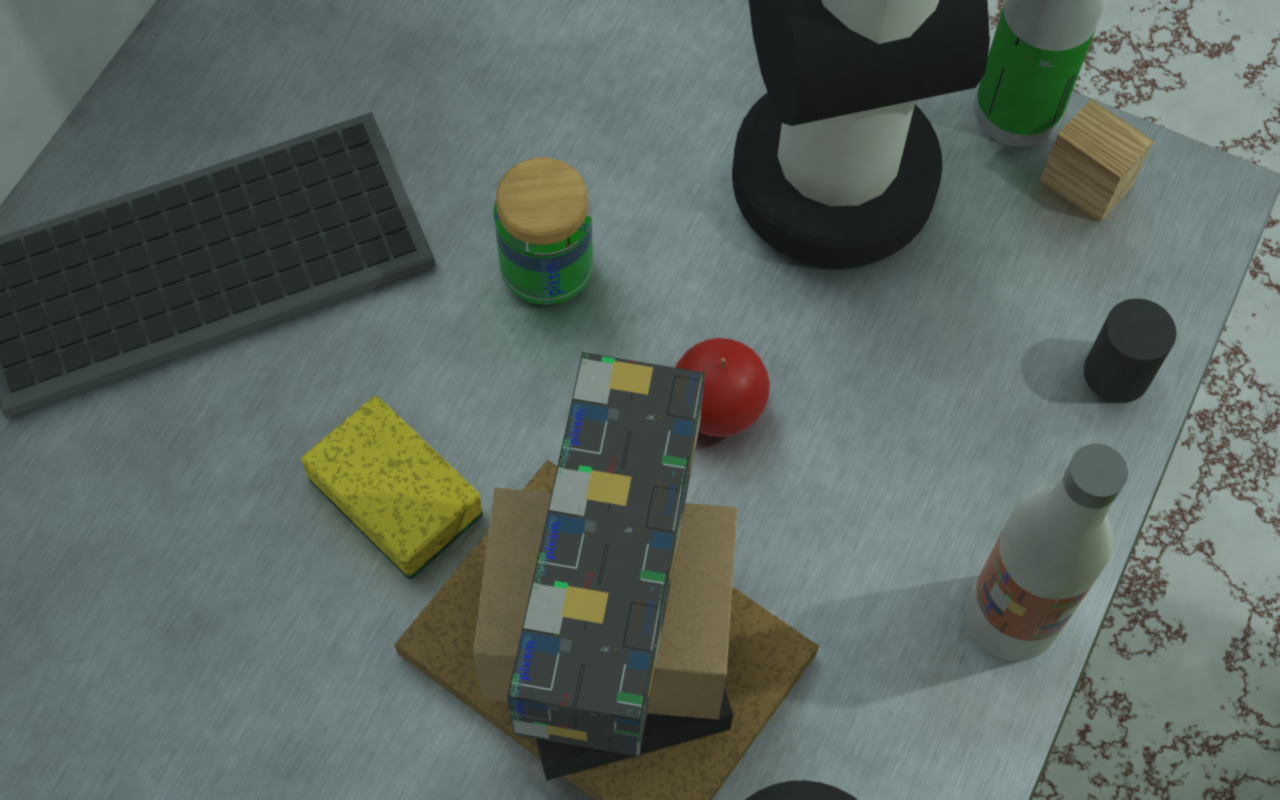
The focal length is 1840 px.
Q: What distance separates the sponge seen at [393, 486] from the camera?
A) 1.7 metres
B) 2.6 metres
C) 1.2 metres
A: C)
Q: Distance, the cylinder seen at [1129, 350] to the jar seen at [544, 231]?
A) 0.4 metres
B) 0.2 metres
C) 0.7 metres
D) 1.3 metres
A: A)
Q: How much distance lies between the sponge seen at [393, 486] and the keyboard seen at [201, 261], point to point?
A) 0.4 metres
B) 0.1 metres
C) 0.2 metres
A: C)
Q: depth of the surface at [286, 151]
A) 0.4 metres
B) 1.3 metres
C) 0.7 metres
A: B)
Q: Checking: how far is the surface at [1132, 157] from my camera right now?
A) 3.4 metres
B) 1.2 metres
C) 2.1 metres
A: B)
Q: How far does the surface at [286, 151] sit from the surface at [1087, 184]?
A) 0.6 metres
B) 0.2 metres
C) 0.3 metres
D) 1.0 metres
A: A)
